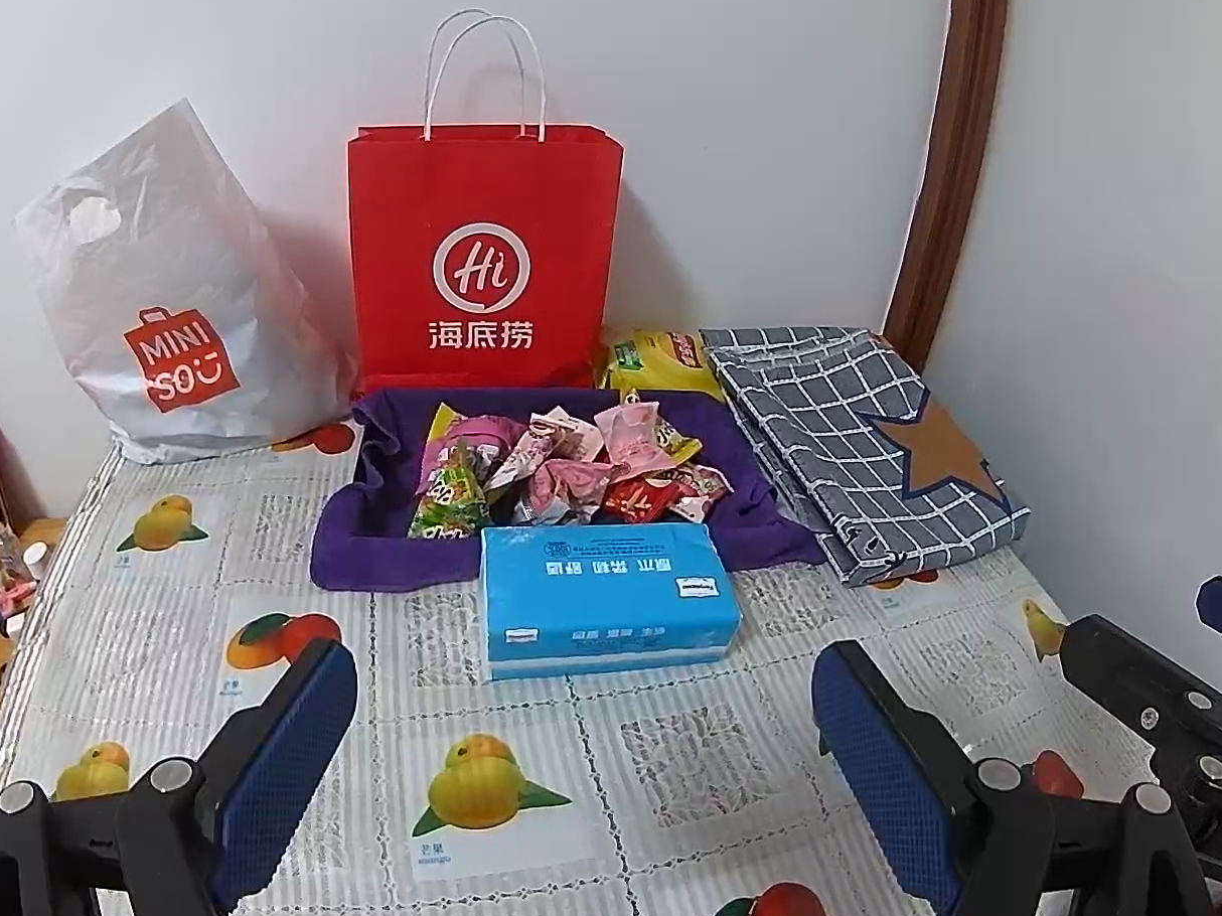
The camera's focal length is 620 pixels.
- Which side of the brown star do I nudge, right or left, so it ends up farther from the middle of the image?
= left
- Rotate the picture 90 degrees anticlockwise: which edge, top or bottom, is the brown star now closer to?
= top
